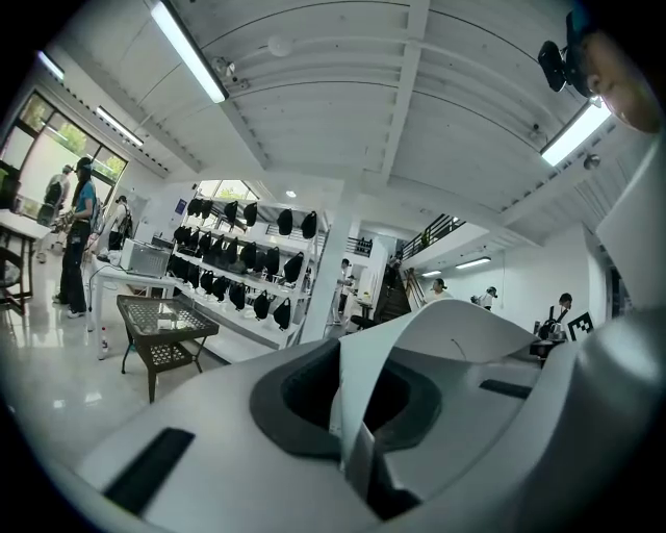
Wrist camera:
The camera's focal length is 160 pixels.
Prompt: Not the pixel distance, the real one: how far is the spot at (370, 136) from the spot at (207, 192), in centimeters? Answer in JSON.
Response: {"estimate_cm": 573.8}

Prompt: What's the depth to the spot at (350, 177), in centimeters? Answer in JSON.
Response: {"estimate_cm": 201.8}

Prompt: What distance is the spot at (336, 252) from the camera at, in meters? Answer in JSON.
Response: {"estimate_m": 1.882}

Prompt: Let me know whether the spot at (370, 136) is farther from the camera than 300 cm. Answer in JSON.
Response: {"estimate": false}

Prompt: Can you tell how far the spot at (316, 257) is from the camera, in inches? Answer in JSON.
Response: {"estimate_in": 66.6}

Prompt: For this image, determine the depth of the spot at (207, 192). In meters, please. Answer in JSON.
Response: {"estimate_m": 4.328}

